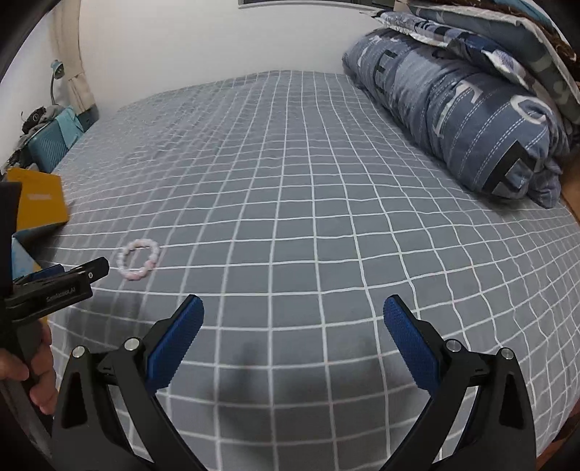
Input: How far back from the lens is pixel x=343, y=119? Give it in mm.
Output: 563 mm
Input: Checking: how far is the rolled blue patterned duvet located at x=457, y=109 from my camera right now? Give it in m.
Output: 0.275 m
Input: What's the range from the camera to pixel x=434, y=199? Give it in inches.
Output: 12.3 in
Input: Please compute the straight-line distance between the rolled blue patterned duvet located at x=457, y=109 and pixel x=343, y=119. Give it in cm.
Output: 34.4 cm
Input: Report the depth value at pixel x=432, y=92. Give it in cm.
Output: 32.8 cm
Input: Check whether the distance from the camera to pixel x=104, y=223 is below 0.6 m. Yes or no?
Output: yes
